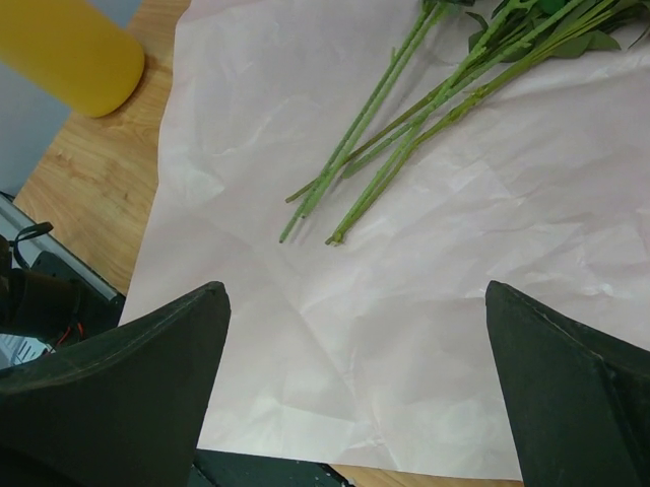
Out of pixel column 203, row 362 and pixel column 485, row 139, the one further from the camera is pixel column 485, row 139.
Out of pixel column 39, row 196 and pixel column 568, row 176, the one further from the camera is pixel column 39, row 196.
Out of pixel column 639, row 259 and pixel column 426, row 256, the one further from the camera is pixel column 426, row 256.
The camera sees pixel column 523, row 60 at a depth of 315 millimetres.
